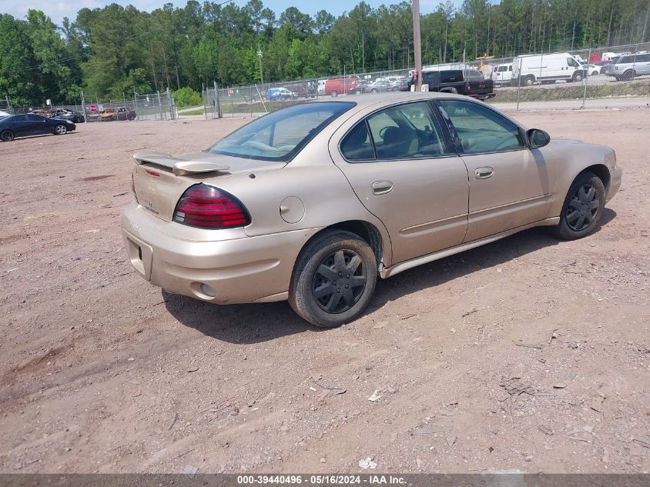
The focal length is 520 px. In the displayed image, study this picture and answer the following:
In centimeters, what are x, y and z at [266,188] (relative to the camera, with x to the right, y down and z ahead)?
(-38, -36, 331)

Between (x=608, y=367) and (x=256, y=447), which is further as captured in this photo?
(x=608, y=367)

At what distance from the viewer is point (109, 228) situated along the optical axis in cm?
666

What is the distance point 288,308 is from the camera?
164 inches

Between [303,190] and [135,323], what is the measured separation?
5.61ft

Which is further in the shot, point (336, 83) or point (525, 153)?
point (336, 83)

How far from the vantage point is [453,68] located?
1314 inches

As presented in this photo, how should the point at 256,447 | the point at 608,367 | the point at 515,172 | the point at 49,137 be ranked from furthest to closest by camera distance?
the point at 49,137, the point at 515,172, the point at 608,367, the point at 256,447

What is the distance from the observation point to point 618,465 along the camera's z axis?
232cm

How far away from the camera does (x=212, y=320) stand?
13.1 feet

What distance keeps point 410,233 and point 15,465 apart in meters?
2.87

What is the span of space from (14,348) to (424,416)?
9.43ft

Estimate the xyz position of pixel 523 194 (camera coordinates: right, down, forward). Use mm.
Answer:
(1782, -443, 4635)

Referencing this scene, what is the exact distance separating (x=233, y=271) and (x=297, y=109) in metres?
1.83

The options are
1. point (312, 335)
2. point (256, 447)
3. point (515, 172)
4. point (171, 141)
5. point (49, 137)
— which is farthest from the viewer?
point (49, 137)

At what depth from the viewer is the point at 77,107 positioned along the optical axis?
62148 mm

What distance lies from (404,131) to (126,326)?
104 inches

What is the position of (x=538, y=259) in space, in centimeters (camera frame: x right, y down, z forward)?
(200, 15, 482)

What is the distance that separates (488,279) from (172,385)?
108 inches

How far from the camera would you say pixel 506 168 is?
4471 mm

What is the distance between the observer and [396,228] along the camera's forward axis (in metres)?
3.90

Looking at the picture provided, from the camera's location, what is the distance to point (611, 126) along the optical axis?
47.5 ft

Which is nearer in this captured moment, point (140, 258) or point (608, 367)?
point (608, 367)
